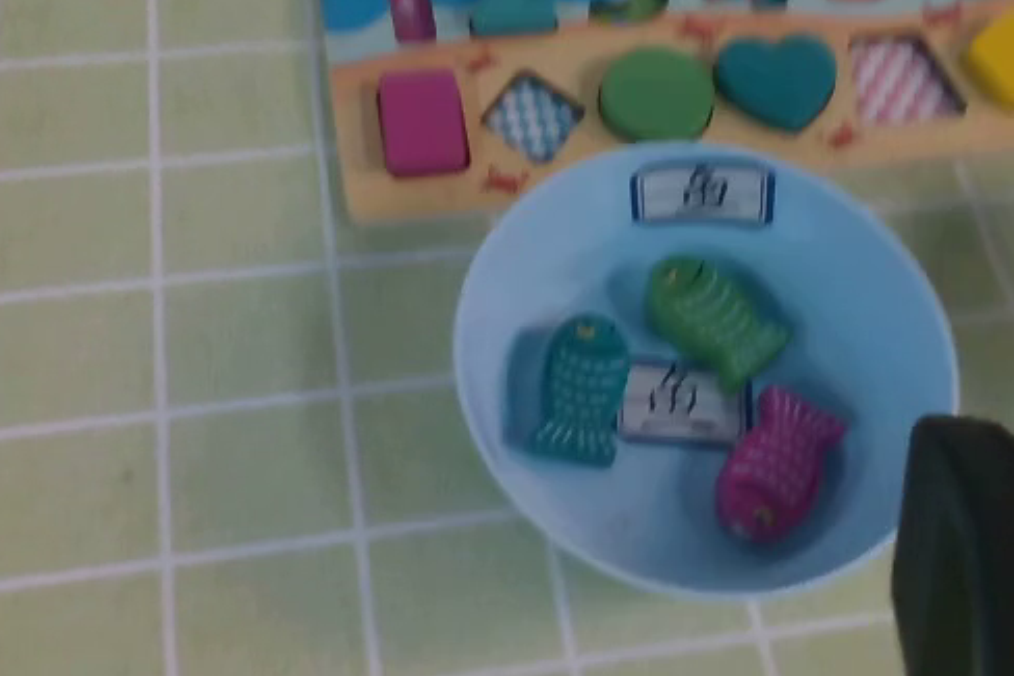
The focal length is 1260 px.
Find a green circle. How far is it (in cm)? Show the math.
Pixel: (657, 92)
Endpoints: (599, 94), (713, 94)
Span in pixels = 713 − 599 = 114 px
True span ≈ 3.4 cm
Depth = focal length × true span / span in pixels = 1260 × 3.4 / 114 = 37.6 cm
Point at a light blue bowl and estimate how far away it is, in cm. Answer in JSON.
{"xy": [871, 352], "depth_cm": 32.6}
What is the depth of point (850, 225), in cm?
32.2
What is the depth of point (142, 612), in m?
0.31
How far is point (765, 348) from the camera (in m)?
0.34
